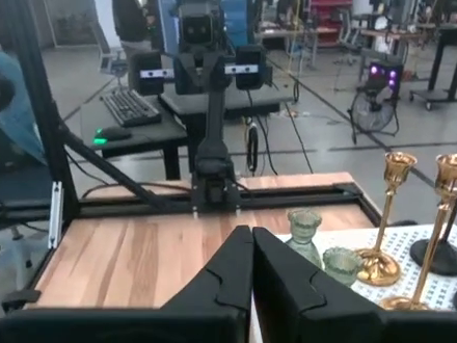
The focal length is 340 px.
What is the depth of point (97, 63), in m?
5.218
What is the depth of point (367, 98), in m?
3.635
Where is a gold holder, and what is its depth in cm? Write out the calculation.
Pixel: (379, 273)
Endpoints: (375, 285), (393, 152)
Apparent size = √((393 − 375)² + (285 − 152)²) = 134 px
Real size ≈ 16.6 cm
Depth = focal length × real size / apparent size = 340 × 16.6 / 134 = 42.1 cm
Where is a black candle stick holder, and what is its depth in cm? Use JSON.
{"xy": [451, 263], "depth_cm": 42.7}
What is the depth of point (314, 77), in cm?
536.5
